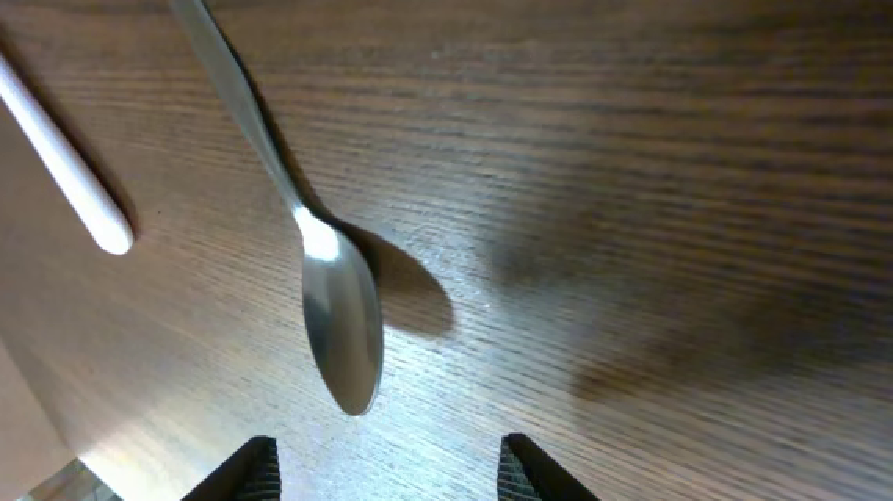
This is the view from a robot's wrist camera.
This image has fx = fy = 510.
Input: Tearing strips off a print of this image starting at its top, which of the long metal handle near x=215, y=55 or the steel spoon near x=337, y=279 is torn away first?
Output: the long metal handle
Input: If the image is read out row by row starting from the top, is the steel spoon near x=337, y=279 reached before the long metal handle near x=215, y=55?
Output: no
